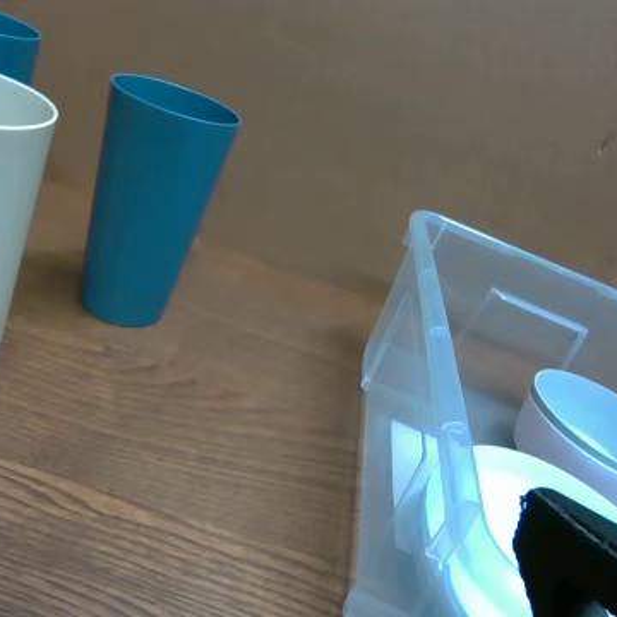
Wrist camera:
[request] Considering only width, is the blue cup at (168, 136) narrow enough to pass between fingers opened to 0.04 m?
(A) Yes (B) No
[reply] (B) No
[request] In the picture, would the container at (492, 316) be moved right or left to get to the blue cup?
(A) right (B) left
[reply] (B) left
[request] On the screen, to get to the container at (492, 316), which vertical direction does the blue cup need to take?
(A) down (B) up
[reply] (A) down
